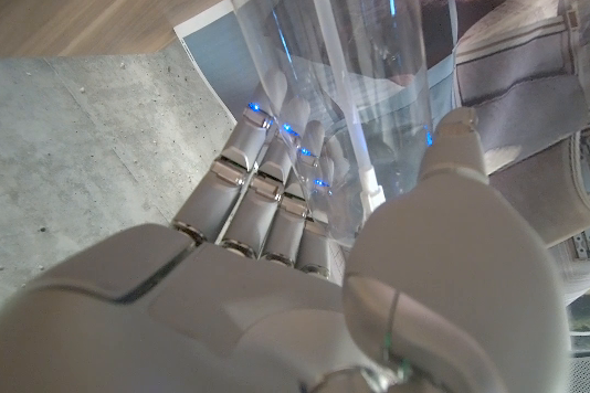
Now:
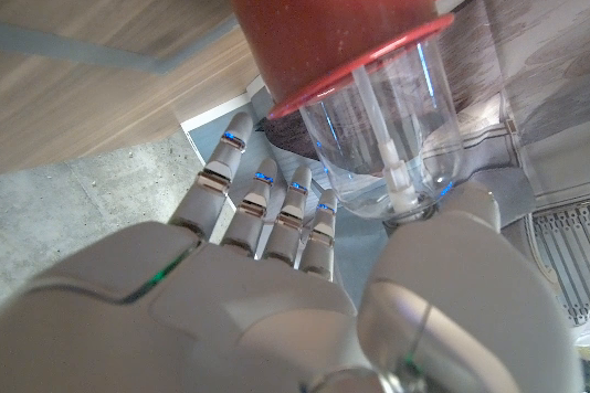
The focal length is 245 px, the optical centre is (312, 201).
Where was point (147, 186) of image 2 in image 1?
[144, 102]
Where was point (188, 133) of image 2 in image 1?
[183, 39]
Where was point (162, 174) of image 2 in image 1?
[161, 93]
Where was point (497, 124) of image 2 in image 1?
[554, 17]
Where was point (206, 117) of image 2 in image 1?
[202, 20]
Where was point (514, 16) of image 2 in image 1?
out of view
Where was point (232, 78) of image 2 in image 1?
out of view
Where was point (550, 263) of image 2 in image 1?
out of view
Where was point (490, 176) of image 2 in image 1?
[533, 88]
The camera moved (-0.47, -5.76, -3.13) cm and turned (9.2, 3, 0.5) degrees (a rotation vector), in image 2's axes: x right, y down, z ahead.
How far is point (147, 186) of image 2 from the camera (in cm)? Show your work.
In image 1: (144, 102)
Lens distortion: small, but non-square pixels can throw off triangulation
Depth by eye: about 44.1 cm
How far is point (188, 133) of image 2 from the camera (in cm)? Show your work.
In image 1: (183, 39)
Lens distortion: small, but non-square pixels can throw off triangulation
Depth by eye: about 44.8 cm
